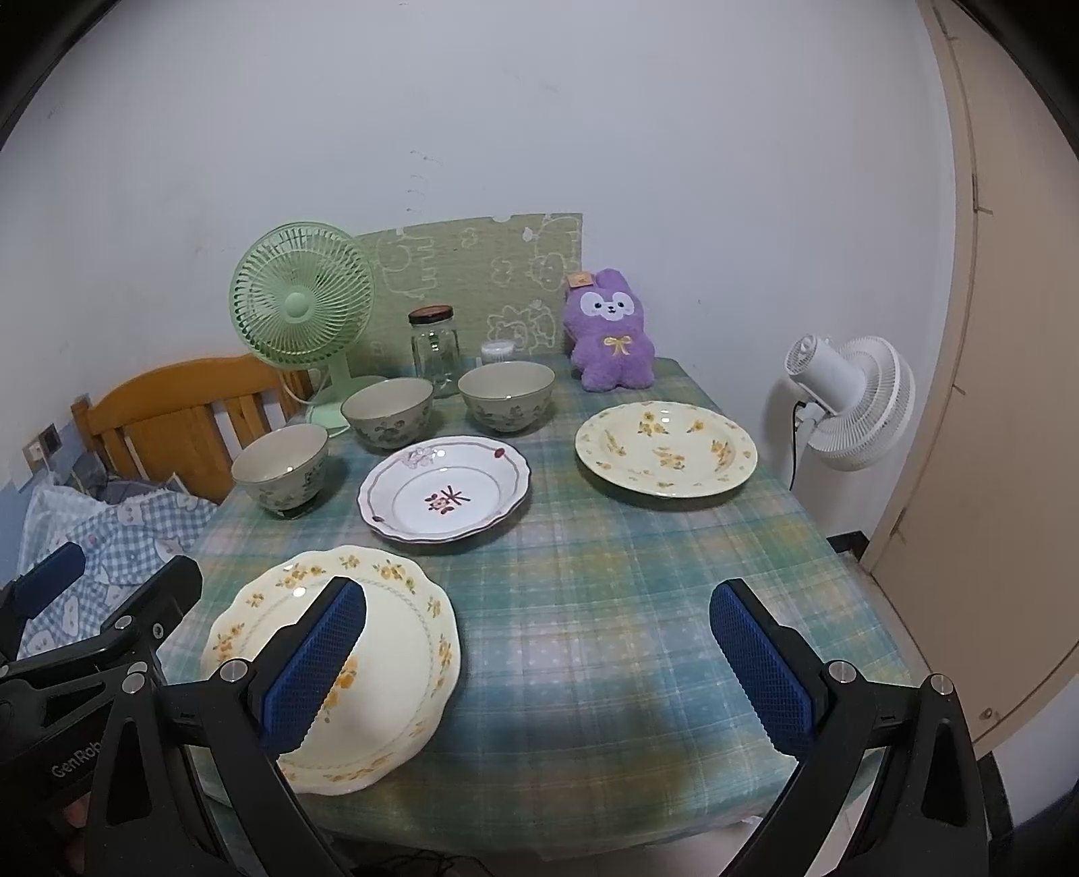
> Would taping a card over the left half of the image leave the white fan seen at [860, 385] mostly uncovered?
Yes
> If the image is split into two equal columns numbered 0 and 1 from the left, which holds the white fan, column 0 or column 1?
Column 1
